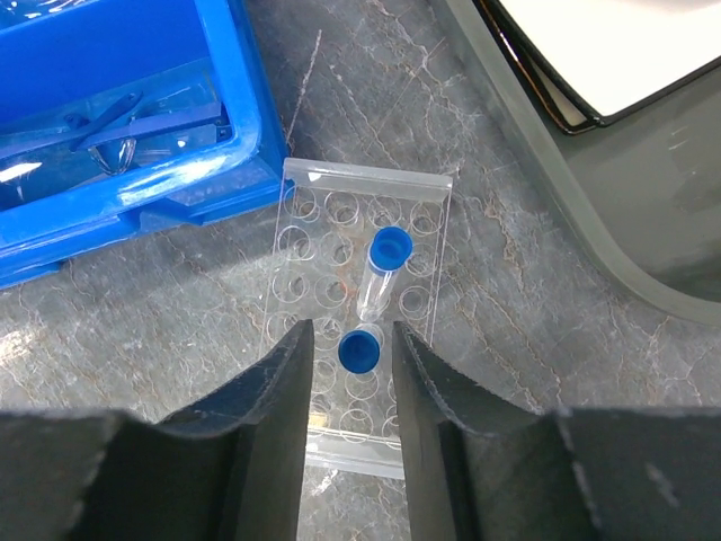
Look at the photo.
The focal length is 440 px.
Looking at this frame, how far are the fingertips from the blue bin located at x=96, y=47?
Distance is 17.5 centimeters.

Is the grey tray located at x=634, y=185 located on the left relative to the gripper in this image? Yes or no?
no

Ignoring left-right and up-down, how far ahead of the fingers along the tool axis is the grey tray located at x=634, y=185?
9.0 centimeters more.

